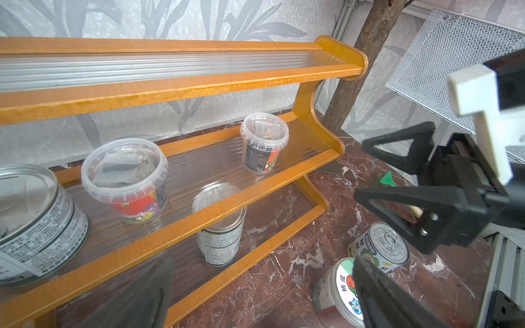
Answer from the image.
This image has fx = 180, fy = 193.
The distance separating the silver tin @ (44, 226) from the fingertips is 176 millimetres.
